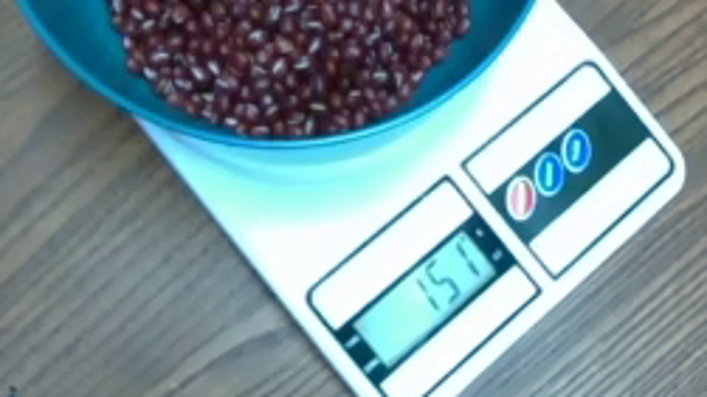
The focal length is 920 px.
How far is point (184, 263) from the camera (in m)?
0.34
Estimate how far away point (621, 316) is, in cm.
35.1
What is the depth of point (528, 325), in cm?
33.1
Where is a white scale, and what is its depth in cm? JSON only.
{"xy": [418, 237], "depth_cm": 32.8}
